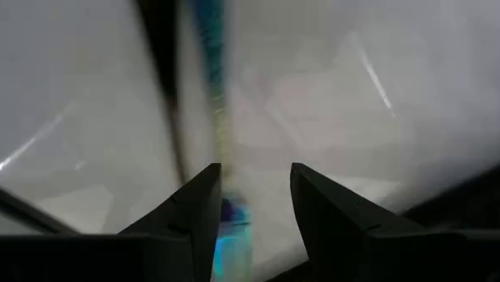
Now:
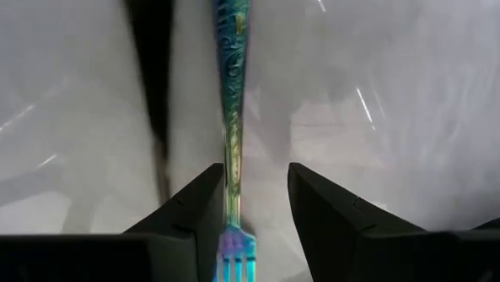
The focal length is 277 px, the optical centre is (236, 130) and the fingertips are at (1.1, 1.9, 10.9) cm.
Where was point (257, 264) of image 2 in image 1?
[252, 228]
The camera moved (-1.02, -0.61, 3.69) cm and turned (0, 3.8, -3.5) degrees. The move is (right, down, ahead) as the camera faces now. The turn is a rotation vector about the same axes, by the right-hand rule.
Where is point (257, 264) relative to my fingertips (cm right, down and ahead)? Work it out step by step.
In image 1: (252, 228)
Lens distortion: small
Corrected for the turn = (252, 228) rotated by (0, -3.8, 3.5) degrees = (228, 228)
Disparity in y = 228 - 264 = -36 px
Pixels from centre = 228 - 130 = 98 px
Depth = (focal length * move down - pixels from centre * move ahead) / disparity = (277 * (-0.61) - 98 * 3.69) / (-36) = (-168.97 - 361.62) / (-36) = -530.59 / (-36) = 14.7 cm
Right of the camera = (x - centre x) * depth / focal length = (257 - 236) * 14.7 / 277 = 1.1 cm
Down from the camera = (y - centre y) * depth / focal length = (264 - 130) * 14.7 / 277 = 7.1 cm
Offset = (right, down, depth) - fingertips = (1.1, 7.1, 14.7) - (1.1, 1.9, 10.9) = (0.0, 5.2, 3.8) cm
If I closed now, would that point be between the fingertips? no
